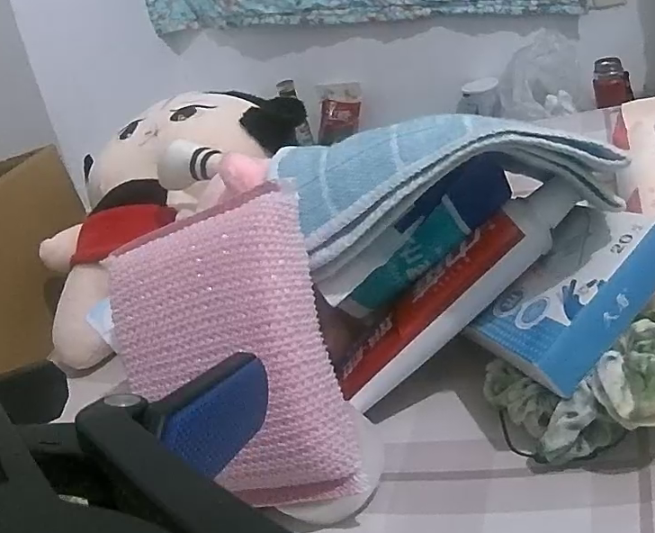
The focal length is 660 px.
line length point 91,431 to the green scrunchie at 593,387:
175 mm
estimated 3D distance, point 575,311 to point 397,522:
101 mm
which nearer the green scrunchie at 593,387 vs point 432,439:
the green scrunchie at 593,387
distance camera to point 397,522:
226 mm
point 462,53 camera range:
1663 mm
farther object (point 91,431 | point 195,3):
point 195,3
point 103,127 distance to camera:
1644 mm
